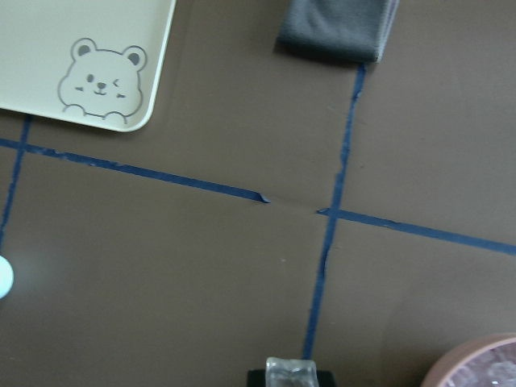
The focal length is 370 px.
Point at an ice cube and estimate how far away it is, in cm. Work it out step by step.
Position in the image: (292, 374)
Opposite edges: (265, 372), (316, 372)
Size in pixels = 316 - 265 = 51 px
Actual size ≈ 2.0 cm
Distance from the camera = focal length · actual size / size in pixels = 370 · 2.0 / 51 = 14.5 cm
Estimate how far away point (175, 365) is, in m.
0.43
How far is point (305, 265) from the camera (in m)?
0.42
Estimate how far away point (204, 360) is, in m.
0.42
